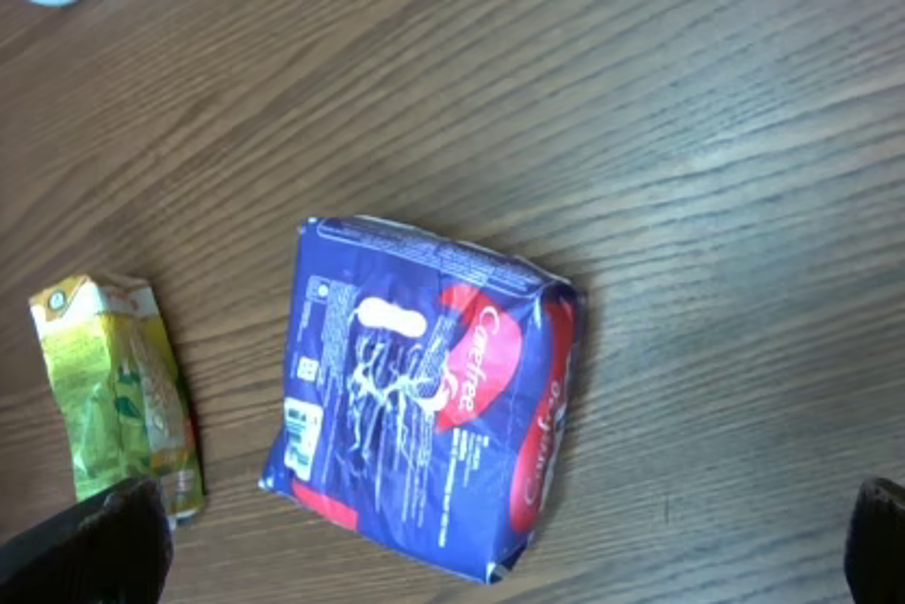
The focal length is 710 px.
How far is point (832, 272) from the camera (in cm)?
28.3
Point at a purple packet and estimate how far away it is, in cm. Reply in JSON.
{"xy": [435, 324], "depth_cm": 27.6}
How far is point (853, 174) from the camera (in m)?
0.280
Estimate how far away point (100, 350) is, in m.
0.350
